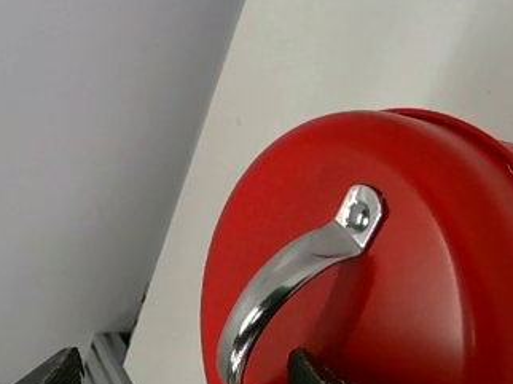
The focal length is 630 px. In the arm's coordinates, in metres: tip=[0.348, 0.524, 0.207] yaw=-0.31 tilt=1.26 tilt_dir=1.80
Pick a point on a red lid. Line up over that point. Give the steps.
Red lid: pixel (446, 322)
Spot straight below the gripper: (259, 353)
Offset right in the image ≈ 0.056 m
Offset up in the image ≈ 0.009 m
Image right, in the arm's axes = (cos(yaw), sin(yaw)) = (cos(-0.31), sin(-0.31)) = (0.952, -0.305)
Image up, in the arm's axes = (-sin(yaw), cos(yaw)) = (0.305, 0.952)
Move = offset right × image right + offset up × image up = 0.056 × (0.952, -0.305) + 0.009 × (0.305, 0.952) = (0.056, -0.009) m
Target = tip + move = (0.348, 0.524) + (0.056, -0.009) = (0.404, 0.515) m
Length of the move = √(0.056² + (-0.009)²) = 0.057 m
Lined up to begin with (within 0.02 m)? 0.057 ≥ 0.02, so no
